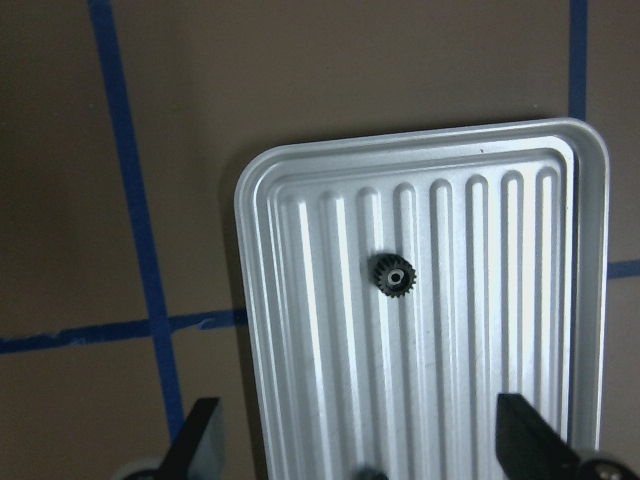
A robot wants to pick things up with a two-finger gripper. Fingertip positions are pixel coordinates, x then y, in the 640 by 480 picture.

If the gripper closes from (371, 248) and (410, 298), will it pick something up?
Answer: Yes

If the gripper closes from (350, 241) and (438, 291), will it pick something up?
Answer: Yes

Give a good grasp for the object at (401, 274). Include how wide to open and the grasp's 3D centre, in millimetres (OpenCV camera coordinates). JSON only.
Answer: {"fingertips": [[361, 299], [422, 246]], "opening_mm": 44, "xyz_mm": [38, 18, 254]}

